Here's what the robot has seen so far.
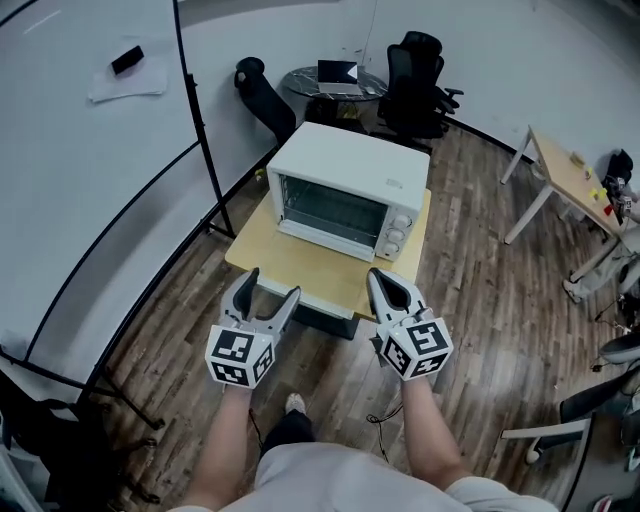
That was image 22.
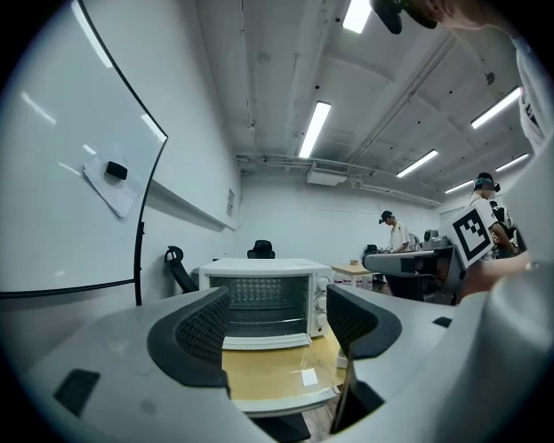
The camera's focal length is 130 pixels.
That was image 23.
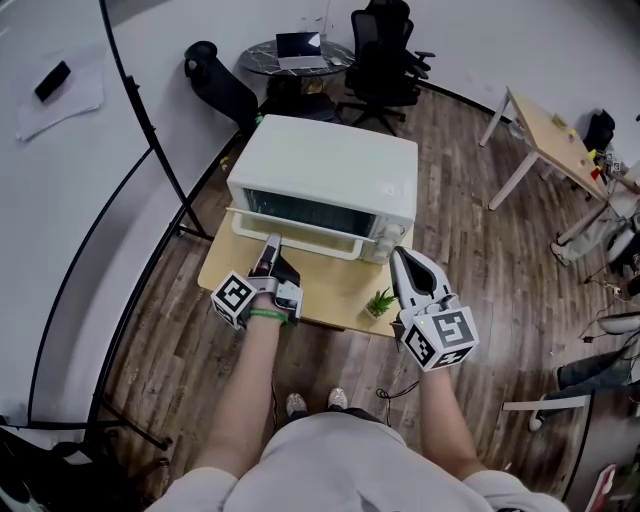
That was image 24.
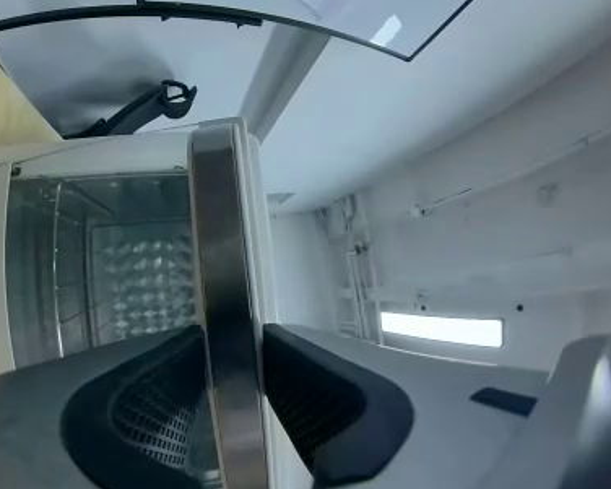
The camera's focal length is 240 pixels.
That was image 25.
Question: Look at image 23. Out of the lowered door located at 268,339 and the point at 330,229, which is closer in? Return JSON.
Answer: {"estimate": "lowered door located at 268,339"}

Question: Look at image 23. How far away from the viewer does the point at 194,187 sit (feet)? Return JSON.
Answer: {"estimate_ft": 4.2}

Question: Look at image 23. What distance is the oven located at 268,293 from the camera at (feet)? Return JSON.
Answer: {"estimate_ft": 1.9}

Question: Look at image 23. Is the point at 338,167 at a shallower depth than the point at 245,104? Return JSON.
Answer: {"estimate": false}

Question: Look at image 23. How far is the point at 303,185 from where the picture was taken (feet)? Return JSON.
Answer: {"estimate_ft": 11.6}

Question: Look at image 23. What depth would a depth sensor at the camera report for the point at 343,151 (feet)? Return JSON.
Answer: {"estimate_ft": 9.4}

